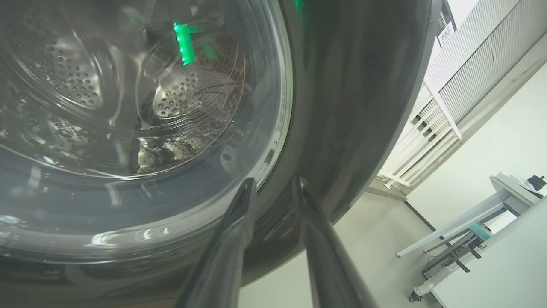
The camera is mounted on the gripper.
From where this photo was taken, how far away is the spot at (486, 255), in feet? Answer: Roughly 4.3 ft.
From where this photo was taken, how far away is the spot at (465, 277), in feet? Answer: Roughly 4.5 ft.
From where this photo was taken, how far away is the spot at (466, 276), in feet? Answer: Roughly 4.5 ft.
